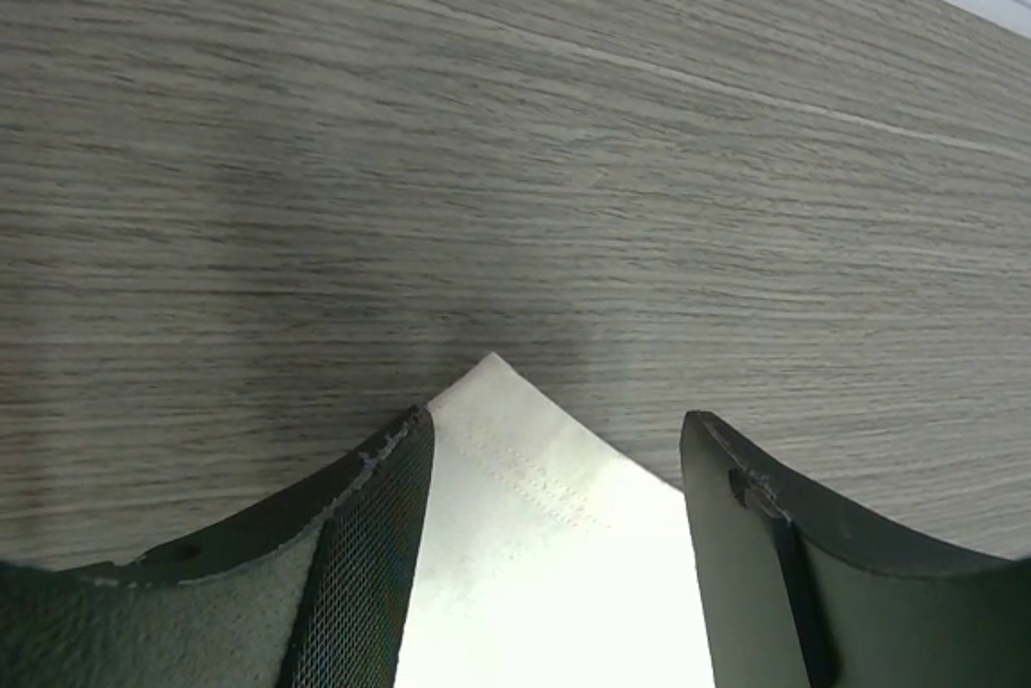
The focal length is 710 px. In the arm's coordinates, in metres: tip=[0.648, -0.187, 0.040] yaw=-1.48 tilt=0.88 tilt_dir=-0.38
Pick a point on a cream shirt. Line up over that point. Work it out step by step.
Cream shirt: at (539, 617)
Spot straight below the gripper: (525, 403)
Error right in the image ≈ 0.005 m
Error up in the image ≈ -0.056 m
Image right, in the arm's axes = (cos(yaw), sin(yaw)) = (cos(-1.48), sin(-1.48)) = (0.091, -0.996)
Image up, in the arm's axes = (-sin(yaw), cos(yaw)) = (0.996, 0.091)
Move = error right × image right + error up × image up = 0.005 × (0.091, -0.996) + (-0.056) × (0.996, 0.091) = (-0.055, -0.010) m
Target = tip + move = (0.648, -0.187) + (-0.055, -0.010) = (0.593, -0.197) m
Distance to move = √((-0.055)² + (-0.010)²) = 0.056 m
Lined up already (within 0.02 m)? 0.056 ≥ 0.02, so no
